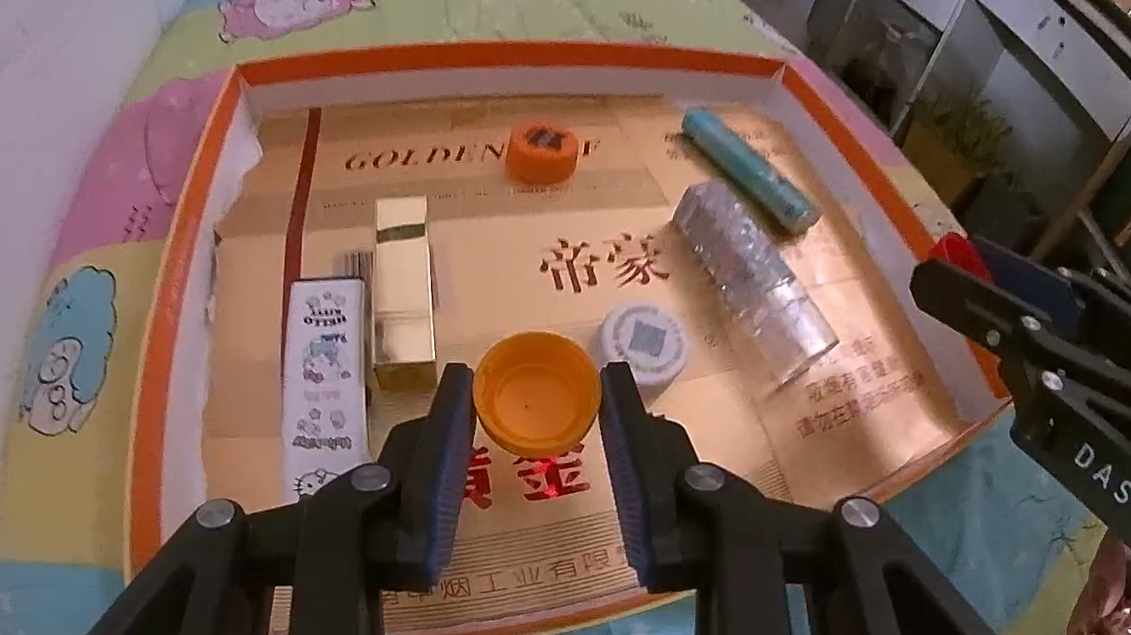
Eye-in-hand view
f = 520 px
- I need to know which of the white cartoon-printed box at (325,373) and the small orange cap at (542,152) is farther from the camera.
- The small orange cap.
- Give your best guess for how wide the small orange cap at (542,152) is. In cm, please.
- Approx. 2.9 cm.
- Which one's nearer, the white cap at (644,343) or the orange-rimmed shallow box at (512,56)?
- The white cap.
- Please tell me the depth of the gold box at (404,279) as seen from the camera. In cm, please.
- Approx. 15.3 cm.
- Which one is closer up, the orange bottle cap at (538,398) or the teal tube?
- The orange bottle cap.
